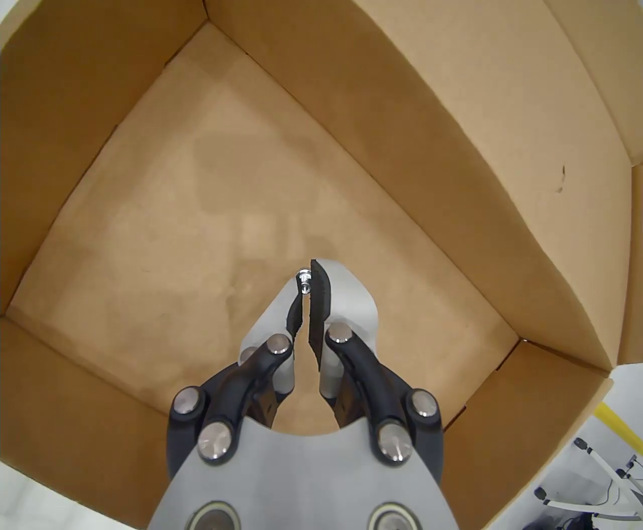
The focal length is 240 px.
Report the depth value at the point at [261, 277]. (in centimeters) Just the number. 15.2
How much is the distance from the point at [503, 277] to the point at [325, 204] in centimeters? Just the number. 11.6
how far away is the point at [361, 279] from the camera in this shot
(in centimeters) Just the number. 16.4
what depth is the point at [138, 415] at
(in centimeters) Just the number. 14.7
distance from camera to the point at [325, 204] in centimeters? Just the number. 15.0
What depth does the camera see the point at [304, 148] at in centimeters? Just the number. 14.1
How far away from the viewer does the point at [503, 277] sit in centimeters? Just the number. 14.4
